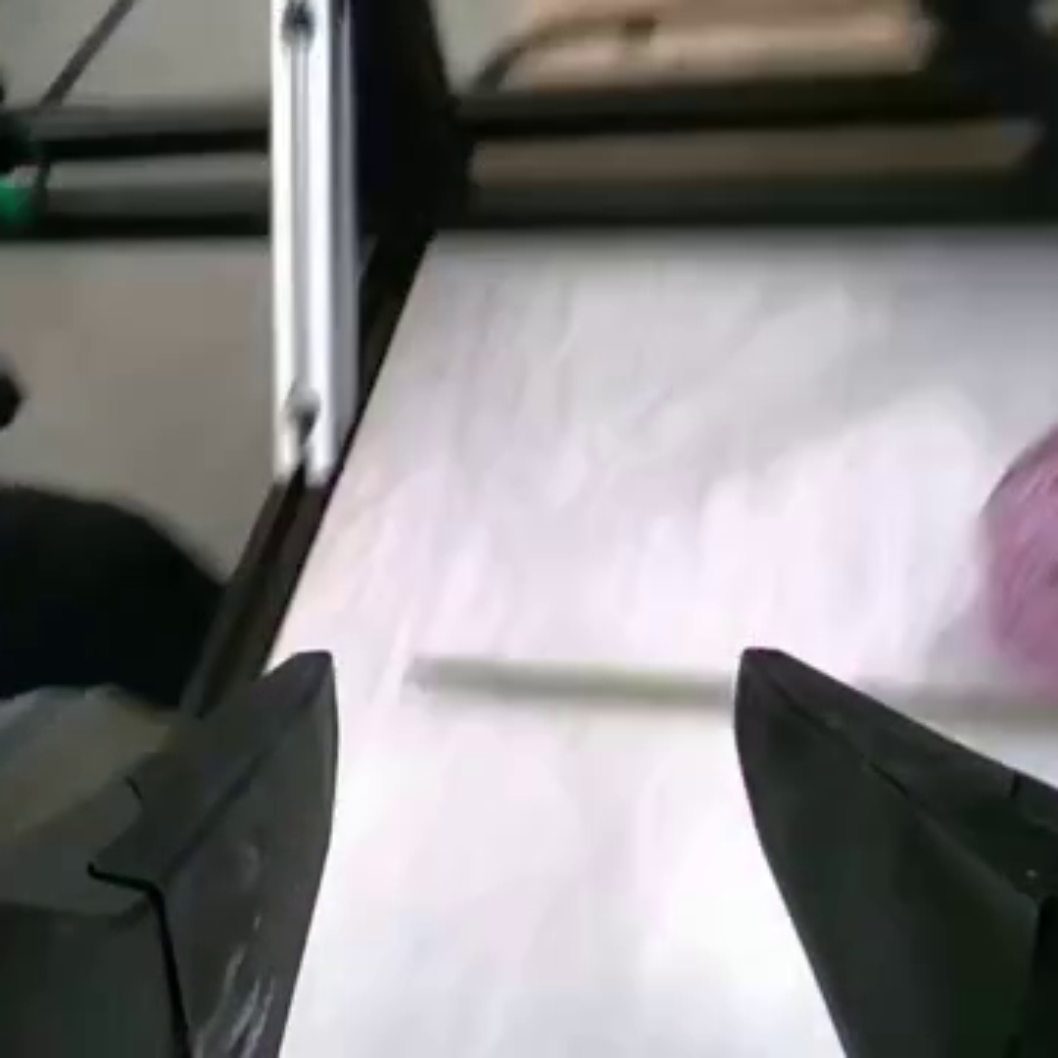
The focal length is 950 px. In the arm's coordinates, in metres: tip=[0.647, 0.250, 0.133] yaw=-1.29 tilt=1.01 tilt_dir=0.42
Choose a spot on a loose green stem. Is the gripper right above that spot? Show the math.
Loose green stem: pixel (615, 686)
Where the gripper would land: (621, 939)
Offset right in the picture: about 0.005 m
Offset up in the picture: about 0.058 m
Picture right, in the arm's axes = (cos(yaw), sin(yaw)) = (cos(-1.29), sin(-1.29)) = (0.277, -0.961)
Picture up, in the arm's axes = (-sin(yaw), cos(yaw)) = (0.961, 0.277)
Move = offset right * picture right + offset up * picture up = 0.005 * (0.277, -0.961) + 0.058 * (0.961, 0.277) = (0.057, 0.011) m
Target = tip + move = (0.647, 0.250) + (0.057, 0.011) = (0.704, 0.261) m
Distance to move = sqrt(0.057^2 + 0.011^2) = 0.058 m
Lined up (within 0.02 m)? 0.058 >= 0.02, so no
